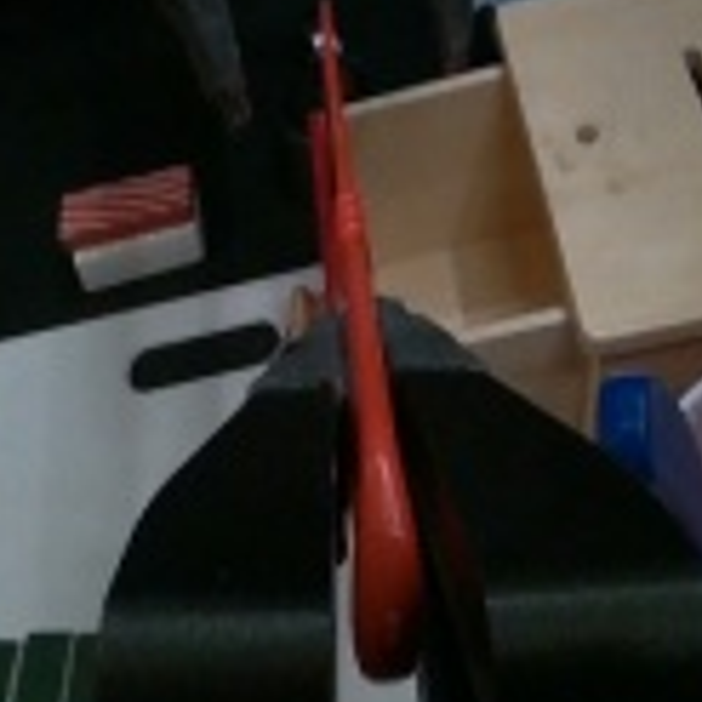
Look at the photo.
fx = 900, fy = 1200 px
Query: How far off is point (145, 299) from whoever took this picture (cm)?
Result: 48.3 cm
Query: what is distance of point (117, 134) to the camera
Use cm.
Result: 54.6 cm
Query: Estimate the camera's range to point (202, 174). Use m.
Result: 0.523 m
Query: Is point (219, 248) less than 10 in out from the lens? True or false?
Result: False
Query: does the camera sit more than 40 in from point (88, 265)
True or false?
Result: False
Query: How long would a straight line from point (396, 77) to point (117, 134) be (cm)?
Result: 17.6 cm
